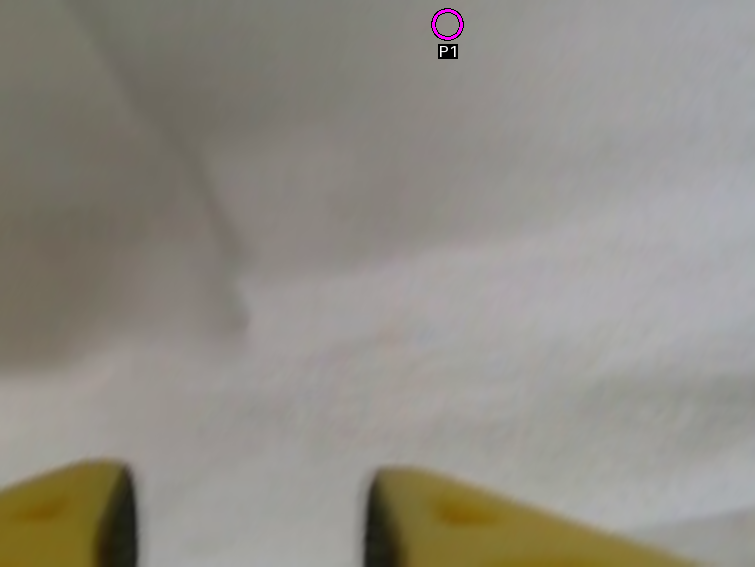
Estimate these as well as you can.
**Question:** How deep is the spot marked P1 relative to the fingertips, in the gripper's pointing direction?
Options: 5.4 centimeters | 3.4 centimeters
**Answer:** 3.4 centimeters

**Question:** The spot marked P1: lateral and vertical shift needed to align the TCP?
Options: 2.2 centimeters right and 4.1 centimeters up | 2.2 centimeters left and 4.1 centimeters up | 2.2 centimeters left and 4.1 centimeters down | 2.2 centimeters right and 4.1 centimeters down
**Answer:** 2.2 centimeters right and 4.1 centimeters up

